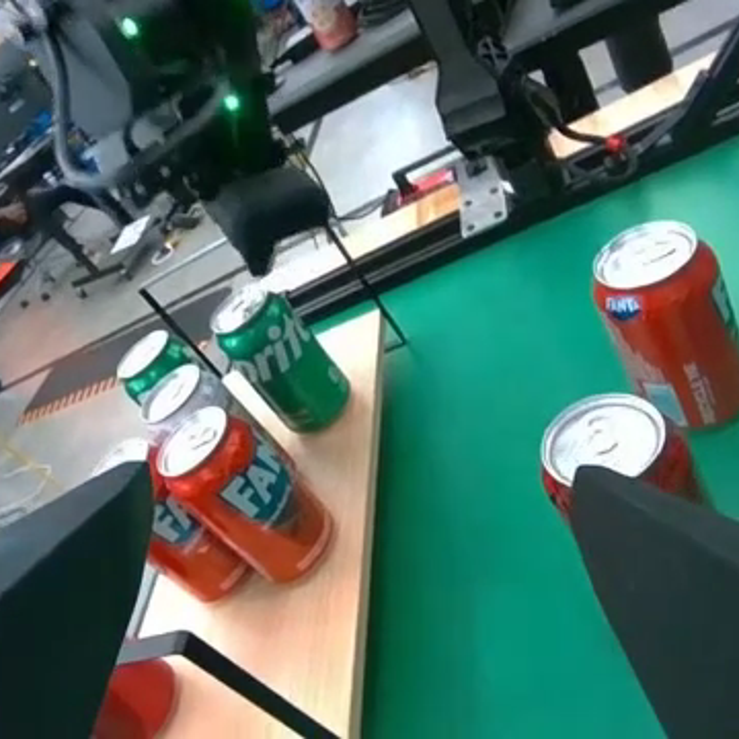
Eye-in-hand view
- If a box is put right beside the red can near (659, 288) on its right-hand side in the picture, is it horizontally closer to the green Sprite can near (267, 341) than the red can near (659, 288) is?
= no
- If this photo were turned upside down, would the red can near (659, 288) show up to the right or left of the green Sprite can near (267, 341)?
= left
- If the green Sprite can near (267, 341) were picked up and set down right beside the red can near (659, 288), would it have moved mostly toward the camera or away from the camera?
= toward the camera
